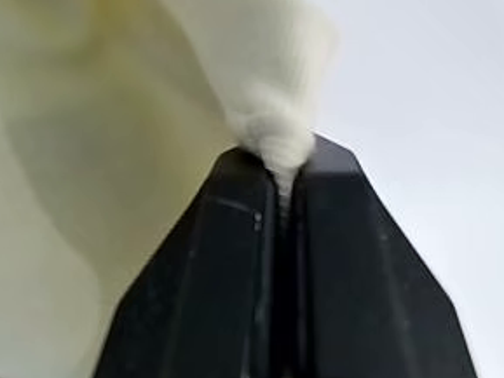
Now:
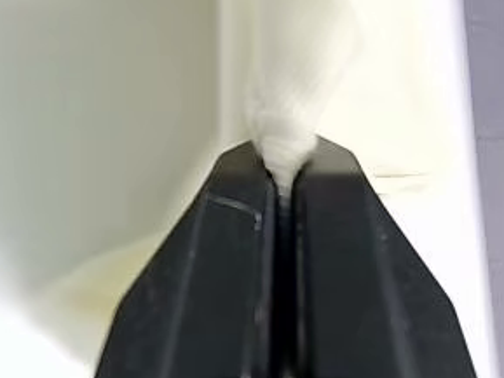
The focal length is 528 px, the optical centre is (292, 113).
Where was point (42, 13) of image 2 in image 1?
hidden
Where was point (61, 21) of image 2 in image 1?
hidden
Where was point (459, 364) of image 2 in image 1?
on the gripper
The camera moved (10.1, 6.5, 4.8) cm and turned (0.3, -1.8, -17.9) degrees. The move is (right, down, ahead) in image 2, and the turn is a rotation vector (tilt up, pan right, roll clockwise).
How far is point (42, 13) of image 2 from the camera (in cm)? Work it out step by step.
In image 1: hidden, so can't triangulate
Estimated depth: about 17.7 cm
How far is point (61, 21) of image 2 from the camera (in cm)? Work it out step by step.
In image 1: hidden, so can't triangulate
Estimated depth: about 18.1 cm
